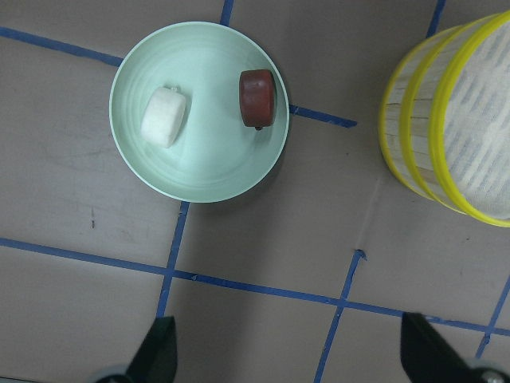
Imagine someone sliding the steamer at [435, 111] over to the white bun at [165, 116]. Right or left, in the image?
Left.
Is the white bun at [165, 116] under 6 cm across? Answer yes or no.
Yes.
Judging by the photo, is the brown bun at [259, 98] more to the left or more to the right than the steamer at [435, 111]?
Left.
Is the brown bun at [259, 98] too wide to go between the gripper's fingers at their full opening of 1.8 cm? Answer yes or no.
Yes.
